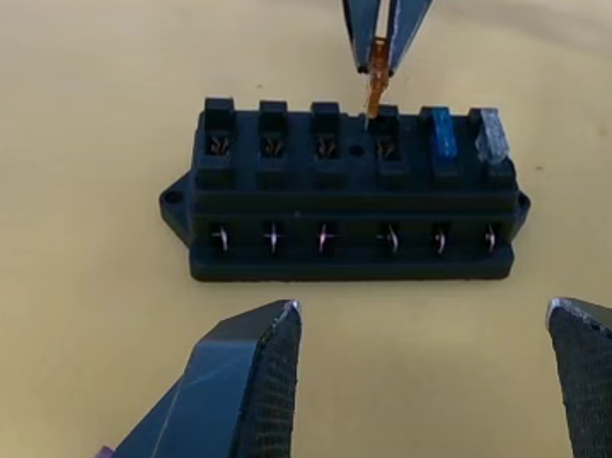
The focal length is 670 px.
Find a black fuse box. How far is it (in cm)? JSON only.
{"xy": [314, 194], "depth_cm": 18.5}
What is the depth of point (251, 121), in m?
0.201
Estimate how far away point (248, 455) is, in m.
0.065
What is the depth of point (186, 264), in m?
0.201
